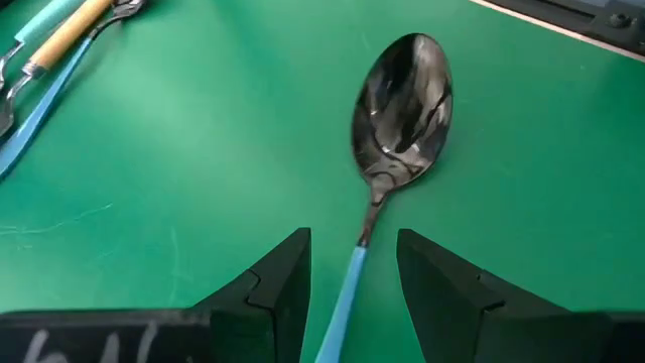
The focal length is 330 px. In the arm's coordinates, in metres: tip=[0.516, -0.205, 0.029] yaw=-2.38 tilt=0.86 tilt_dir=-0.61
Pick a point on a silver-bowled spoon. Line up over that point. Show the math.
Silver-bowled spoon: pixel (404, 102)
Spot straight below the gripper: (362, 256)
Gap right in the image: about 0.022 m
Gap up in the image: about 0.056 m
Image right, in the arm's axes = (cos(yaw), sin(yaw)) = (cos(-2.38), sin(-2.38)) = (-0.724, -0.690)
Image up, in the arm's axes = (-sin(yaw), cos(yaw)) = (0.690, -0.724)
Move = gap right * image right + gap up * image up = 0.022 * (-0.724, -0.690) + 0.056 * (0.690, -0.724) = (0.023, -0.056) m
Target = tip + move = (0.516, -0.205) + (0.023, -0.056) = (0.539, -0.261) m
Distance to move = sqrt(0.023^2 + (-0.056)^2) = 0.061 m
Lined up to begin with (within 0.02 m)? 0.061 >= 0.02, so no
